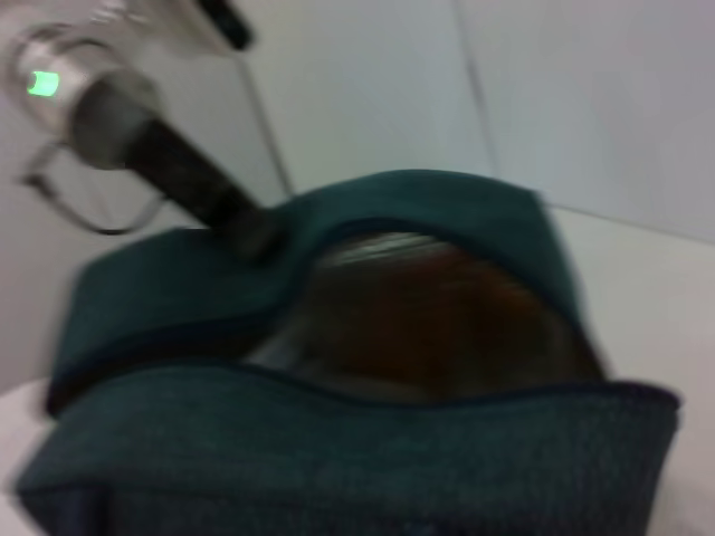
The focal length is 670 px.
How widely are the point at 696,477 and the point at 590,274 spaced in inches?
8.96

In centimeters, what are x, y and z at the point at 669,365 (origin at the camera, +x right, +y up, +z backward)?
(18.4, -5.8, -41.3)

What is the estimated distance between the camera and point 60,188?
1346 mm

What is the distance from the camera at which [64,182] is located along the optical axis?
134.4 centimetres

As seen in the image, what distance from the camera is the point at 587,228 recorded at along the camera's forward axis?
61.1cm

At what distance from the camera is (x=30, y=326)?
1.420 m

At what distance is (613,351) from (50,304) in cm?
127.1

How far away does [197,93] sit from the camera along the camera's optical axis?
53.39 inches

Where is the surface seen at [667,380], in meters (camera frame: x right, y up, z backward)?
(0.179, -0.065, -0.405)

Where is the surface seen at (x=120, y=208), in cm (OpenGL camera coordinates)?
(-50.6, 12.8, -140.6)

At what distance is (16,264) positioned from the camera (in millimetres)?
1361

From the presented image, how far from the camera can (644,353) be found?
0.431 m

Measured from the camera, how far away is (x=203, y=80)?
1.350 meters

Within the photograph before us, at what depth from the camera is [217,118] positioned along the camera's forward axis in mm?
1390
